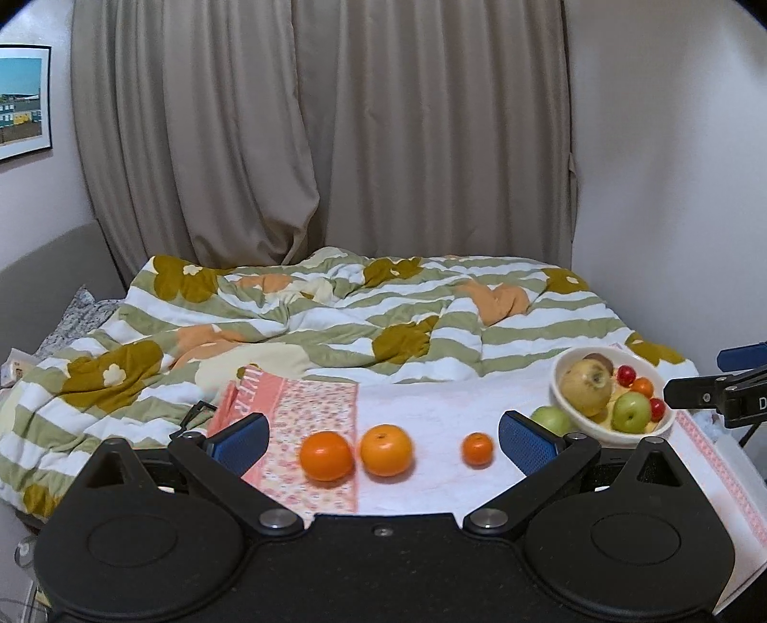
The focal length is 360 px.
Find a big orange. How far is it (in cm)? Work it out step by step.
Position in the image: (384, 446)
Opposite edges: (359, 450), (412, 450)
Size in pixels = 412 - 359 = 53 px
True size: about 5.5 cm
Distance = focal length * true size / size in pixels = 360 * 5.5 / 53 = 37.4 cm
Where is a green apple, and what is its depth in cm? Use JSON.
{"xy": [632, 411], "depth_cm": 35.2}
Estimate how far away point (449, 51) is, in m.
1.066
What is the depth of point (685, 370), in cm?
58.2
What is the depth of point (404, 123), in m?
1.251
